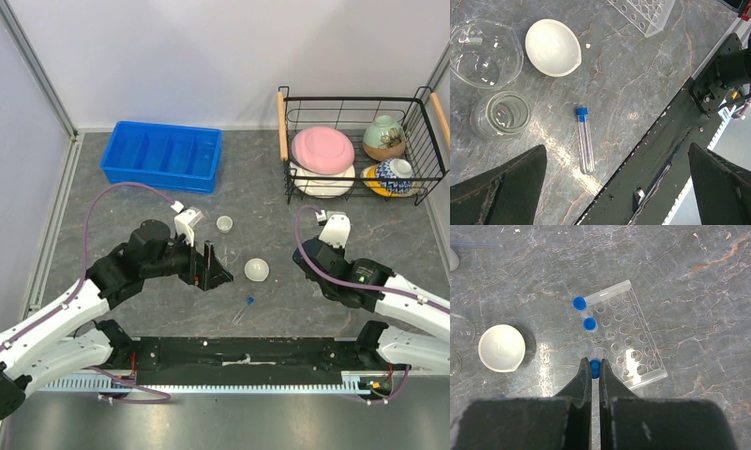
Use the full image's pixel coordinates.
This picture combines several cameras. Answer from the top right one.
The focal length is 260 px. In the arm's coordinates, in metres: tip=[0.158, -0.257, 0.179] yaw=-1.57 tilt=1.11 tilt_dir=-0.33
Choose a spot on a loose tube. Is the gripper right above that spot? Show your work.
Loose tube: pixel (584, 144)
Spot straight below the gripper: (535, 152)
Offset right in the image ≈ 0.062 m
Offset up in the image ≈ 0.010 m
Image right, in the arm's axes = (cos(yaw), sin(yaw)) = (cos(-1.57), sin(-1.57)) = (0.001, -1.000)
Image up, in the arm's axes = (-sin(yaw), cos(yaw)) = (1.000, 0.001)
Move = offset right × image right + offset up × image up = 0.062 × (0.001, -1.000) + 0.010 × (1.000, 0.001) = (0.010, -0.062) m
New position = tip + move = (0.158, -0.257) + (0.010, -0.062) = (0.168, -0.319) m
Length of the move = √(0.010² + (-0.062)²) = 0.063 m
Lined up (within 0.02 m)? 0.063 ≥ 0.02, so no
